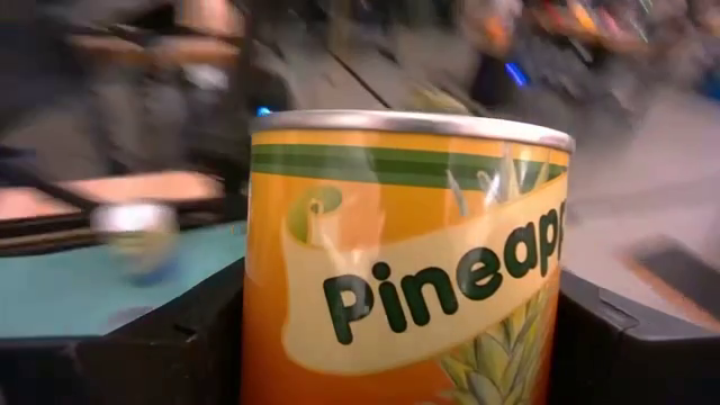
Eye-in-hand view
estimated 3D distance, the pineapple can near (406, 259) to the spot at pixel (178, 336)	3.8 centimeters.
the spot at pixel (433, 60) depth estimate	386.6 centimeters.
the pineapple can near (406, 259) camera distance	5.9 centimeters.
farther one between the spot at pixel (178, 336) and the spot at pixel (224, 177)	The spot at pixel (224, 177).
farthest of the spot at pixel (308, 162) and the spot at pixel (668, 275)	The spot at pixel (668, 275).
